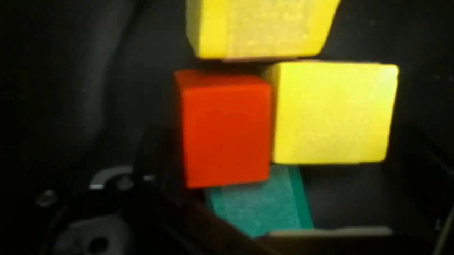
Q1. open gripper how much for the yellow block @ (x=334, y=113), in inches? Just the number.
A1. 1.6

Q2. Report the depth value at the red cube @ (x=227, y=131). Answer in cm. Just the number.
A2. 12.9

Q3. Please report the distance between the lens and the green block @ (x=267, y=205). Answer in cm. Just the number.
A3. 14.1

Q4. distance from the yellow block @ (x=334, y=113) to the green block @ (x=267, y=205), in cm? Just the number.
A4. 3.9

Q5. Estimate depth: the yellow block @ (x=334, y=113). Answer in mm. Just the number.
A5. 132

